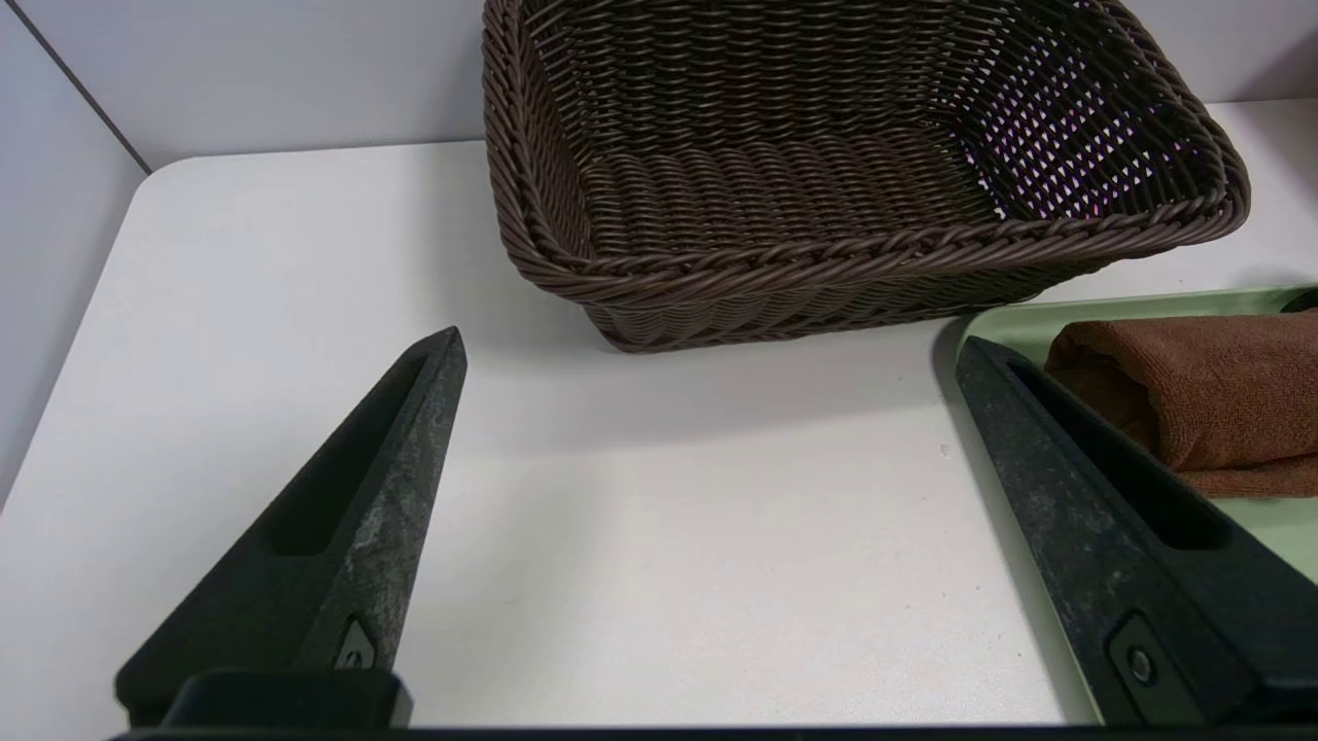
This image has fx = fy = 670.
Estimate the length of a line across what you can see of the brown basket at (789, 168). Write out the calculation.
Real span ≈ 29.5 cm
Edges: (491, 175), (1246, 175)
Span in pixels = 1246 - 491 = 755 px
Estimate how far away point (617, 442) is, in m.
0.300
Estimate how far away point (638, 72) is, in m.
0.354
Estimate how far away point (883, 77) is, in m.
0.378
